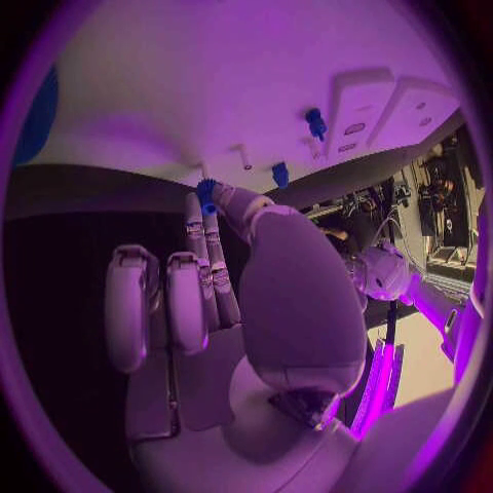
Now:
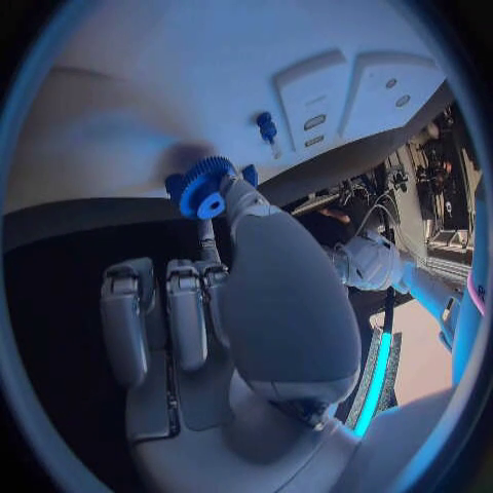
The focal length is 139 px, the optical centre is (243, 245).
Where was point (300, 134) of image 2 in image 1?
[339, 138]
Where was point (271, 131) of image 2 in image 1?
[321, 128]
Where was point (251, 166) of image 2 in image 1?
[282, 164]
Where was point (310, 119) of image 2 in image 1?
[352, 125]
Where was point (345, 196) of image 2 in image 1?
[349, 208]
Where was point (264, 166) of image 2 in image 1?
[297, 165]
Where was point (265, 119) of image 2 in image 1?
[316, 116]
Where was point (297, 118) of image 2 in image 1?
[343, 122]
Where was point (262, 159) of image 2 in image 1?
[295, 159]
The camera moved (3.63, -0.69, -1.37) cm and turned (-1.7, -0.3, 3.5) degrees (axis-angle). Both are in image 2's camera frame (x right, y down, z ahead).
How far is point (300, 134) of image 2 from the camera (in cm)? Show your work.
In image 1: (339, 138)
Lens distortion: too large to triangulate
Depth ≈ 11.9 cm
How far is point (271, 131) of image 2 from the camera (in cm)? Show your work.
In image 1: (321, 128)
Lens distortion: too large to triangulate
Depth ≈ 9.6 cm
